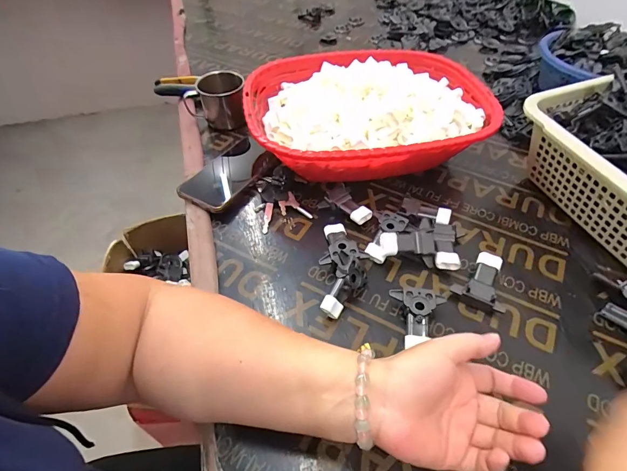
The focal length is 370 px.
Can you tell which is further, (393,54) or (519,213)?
(393,54)

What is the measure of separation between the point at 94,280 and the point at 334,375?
22.8 centimetres

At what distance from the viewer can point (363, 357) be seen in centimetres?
27.5

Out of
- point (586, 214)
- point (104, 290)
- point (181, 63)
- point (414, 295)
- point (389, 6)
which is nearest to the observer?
point (104, 290)

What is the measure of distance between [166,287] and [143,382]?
0.09 meters

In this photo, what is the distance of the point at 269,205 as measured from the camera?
0.50 meters

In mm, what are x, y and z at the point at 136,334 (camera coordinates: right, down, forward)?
(-156, 87, 323)

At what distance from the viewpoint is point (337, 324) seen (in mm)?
393

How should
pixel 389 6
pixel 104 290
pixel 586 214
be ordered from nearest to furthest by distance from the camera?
pixel 104 290 < pixel 586 214 < pixel 389 6

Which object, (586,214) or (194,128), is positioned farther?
(194,128)

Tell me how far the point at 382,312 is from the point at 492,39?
777mm

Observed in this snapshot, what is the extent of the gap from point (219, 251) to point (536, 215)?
421 millimetres

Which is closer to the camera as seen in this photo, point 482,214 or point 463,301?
point 463,301

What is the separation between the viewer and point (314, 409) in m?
0.27

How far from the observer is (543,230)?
1.572 ft

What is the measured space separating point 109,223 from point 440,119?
1.59 metres

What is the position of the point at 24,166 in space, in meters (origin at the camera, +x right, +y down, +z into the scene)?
(-1.242, -0.298, 1.577)

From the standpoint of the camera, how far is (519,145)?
0.61m

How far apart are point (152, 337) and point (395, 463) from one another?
235mm

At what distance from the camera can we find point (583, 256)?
0.46m

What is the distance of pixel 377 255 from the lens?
43.3 centimetres

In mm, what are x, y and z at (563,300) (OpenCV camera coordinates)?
(283, 74, 416)

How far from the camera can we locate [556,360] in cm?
38.2
